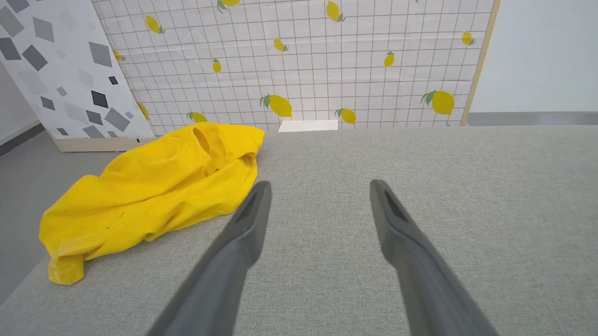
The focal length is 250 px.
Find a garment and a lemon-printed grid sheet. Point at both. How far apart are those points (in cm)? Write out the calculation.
Garment: pixel (178, 183), depth ≈ 28.8 cm
Lemon-printed grid sheet: pixel (256, 59), depth ≈ 84.5 cm
Difference across the image ≈ 38.9 cm
Depth difference = 84.5 − 28.8 = 55.7 cm
Distance = √(difference across the image² + depth difference²) = √(38.9² + 55.7²) = 67.9 cm
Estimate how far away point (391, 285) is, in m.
0.212
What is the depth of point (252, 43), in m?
0.814
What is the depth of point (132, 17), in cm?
78.8
